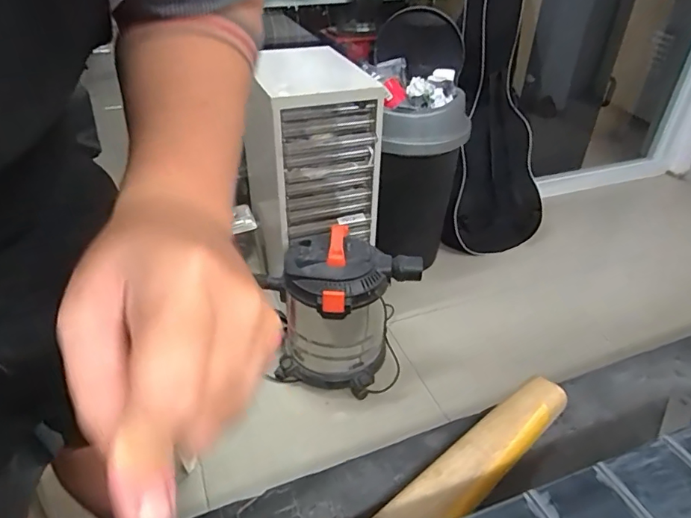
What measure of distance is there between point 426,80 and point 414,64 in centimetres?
8.3

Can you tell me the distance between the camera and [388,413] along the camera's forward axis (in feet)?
4.241

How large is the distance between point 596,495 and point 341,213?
1.213m

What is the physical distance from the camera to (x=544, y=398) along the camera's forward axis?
0.354 metres

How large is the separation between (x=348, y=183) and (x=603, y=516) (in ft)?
3.930

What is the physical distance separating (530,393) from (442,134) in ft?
3.969

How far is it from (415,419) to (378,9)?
143.9 centimetres

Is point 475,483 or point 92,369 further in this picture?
point 475,483

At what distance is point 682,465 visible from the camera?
7.41 inches

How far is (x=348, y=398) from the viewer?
4.236 ft

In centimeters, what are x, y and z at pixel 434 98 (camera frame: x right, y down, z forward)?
(26.8, -48.2, 149.2)

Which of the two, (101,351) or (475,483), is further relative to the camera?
(475,483)

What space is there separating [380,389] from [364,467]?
1008 millimetres

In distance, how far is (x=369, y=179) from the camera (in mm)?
1337

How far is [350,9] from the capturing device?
1827 millimetres

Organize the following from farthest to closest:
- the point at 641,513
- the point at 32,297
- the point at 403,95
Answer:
the point at 403,95, the point at 32,297, the point at 641,513

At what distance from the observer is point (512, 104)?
72.66 inches

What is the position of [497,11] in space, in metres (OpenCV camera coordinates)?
(0.515, -0.839, 1.684)

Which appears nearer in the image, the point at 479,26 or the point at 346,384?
the point at 346,384

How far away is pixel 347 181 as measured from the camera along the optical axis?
1.326 m

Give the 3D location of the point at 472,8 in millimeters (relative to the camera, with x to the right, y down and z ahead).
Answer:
(416, -819, 1626)

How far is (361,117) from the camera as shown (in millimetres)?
1236

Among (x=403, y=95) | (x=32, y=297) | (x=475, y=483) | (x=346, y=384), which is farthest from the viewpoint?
(x=403, y=95)
